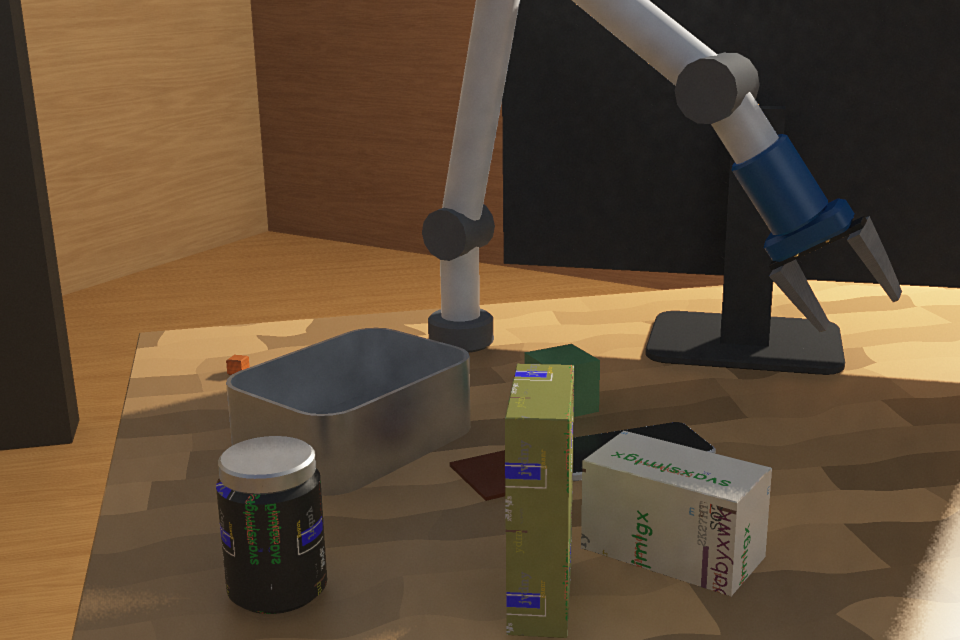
(1) Looking at this photo, what's the depth of the block @ (237, 363) (m)? Roughly is fine.
Solution: 1.23
(2) distance camera the monitor @ (677, 186)
(in m) Roughly is fine.
Solution: 1.27
(3) please estimate depth for the jar @ (271, 524)
(in m) Roughly is fine.
Solution: 0.76
(4) How far does the camera sit from the point at (507, 48) (m)? Roughly is fine.
Solution: 1.19
(5) I want to know how far the bin @ (350, 383) is from the camera. (in m) Roughly is fine.
Solution: 1.16
(6) checking depth order, the point at (630, 162) or the point at (55, 512) nearer the camera?
Solution: point at (630, 162)
